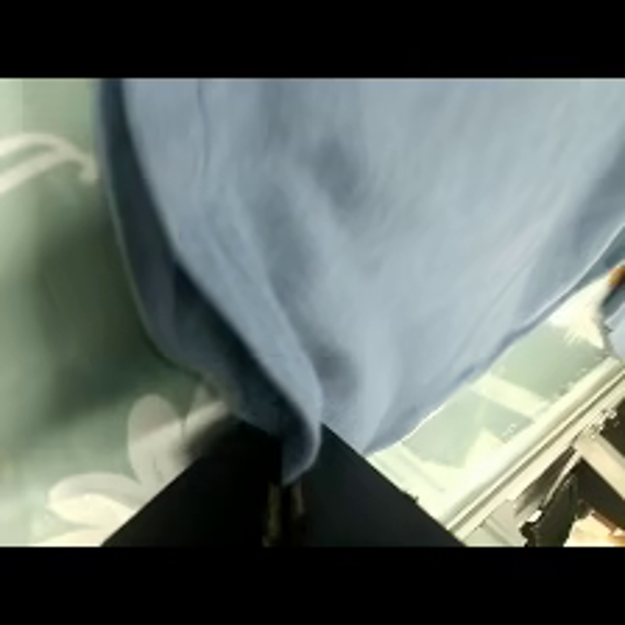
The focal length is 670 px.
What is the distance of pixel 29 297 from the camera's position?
0.10 metres

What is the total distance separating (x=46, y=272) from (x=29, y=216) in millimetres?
10

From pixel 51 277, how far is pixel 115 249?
0.01 meters

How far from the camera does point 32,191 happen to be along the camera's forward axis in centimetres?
9.5

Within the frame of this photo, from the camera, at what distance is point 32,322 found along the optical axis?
0.351ft

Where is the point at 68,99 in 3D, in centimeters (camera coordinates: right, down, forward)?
(-3.0, -3.1, 9.1)

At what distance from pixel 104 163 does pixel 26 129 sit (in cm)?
1.2

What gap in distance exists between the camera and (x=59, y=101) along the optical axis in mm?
91

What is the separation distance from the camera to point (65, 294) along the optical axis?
0.11 metres

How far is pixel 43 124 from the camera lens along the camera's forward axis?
91mm

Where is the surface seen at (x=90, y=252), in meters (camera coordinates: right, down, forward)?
(-0.032, -0.011, 0.107)

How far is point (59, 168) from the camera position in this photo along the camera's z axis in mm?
96

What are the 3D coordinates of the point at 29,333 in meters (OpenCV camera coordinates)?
(-0.042, 0.002, 0.108)

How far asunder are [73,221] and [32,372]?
28 millimetres

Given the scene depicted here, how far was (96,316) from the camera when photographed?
11.5cm

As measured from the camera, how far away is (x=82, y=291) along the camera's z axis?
11.0cm
